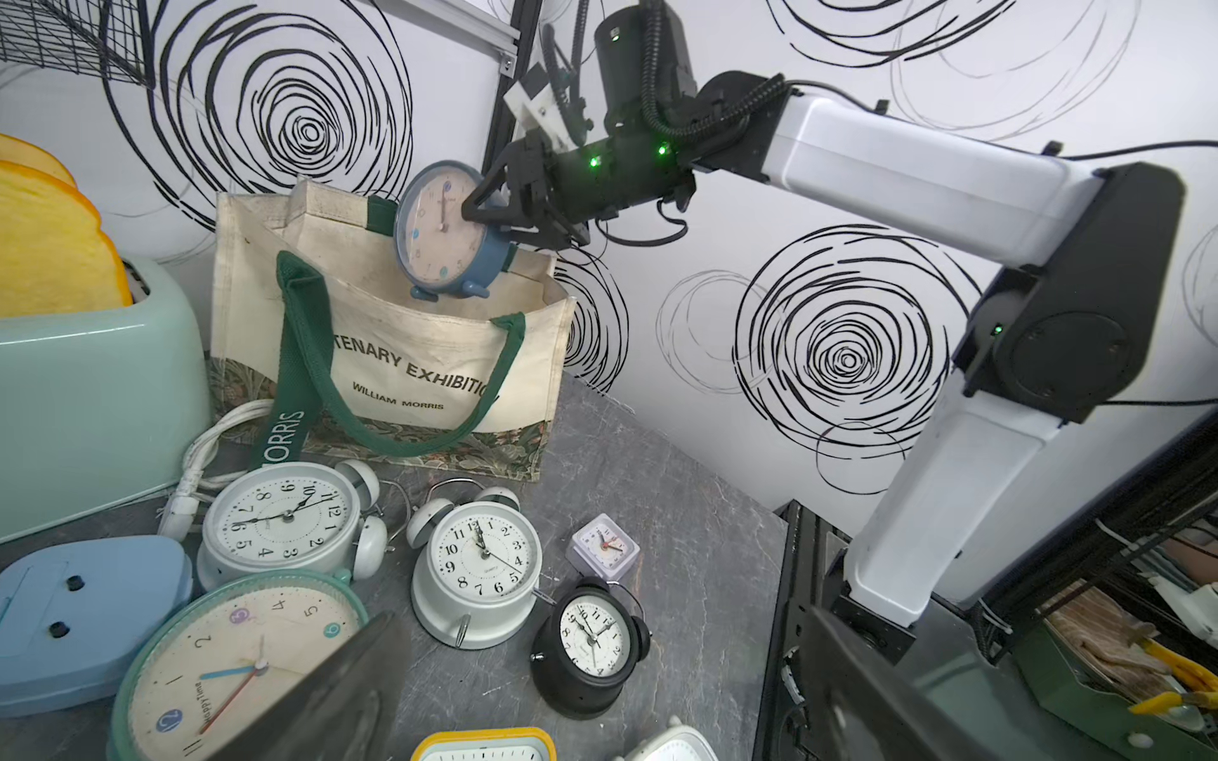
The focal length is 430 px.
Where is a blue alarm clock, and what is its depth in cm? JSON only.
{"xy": [454, 252], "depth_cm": 43.1}
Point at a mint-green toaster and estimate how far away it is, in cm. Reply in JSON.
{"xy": [103, 376], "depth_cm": 29.3}
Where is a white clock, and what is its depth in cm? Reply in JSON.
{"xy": [285, 519], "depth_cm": 35.1}
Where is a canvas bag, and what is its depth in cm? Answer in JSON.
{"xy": [416, 408], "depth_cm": 40.4}
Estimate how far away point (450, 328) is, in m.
0.355
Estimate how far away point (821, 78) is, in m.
0.542
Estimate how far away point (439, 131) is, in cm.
67.0
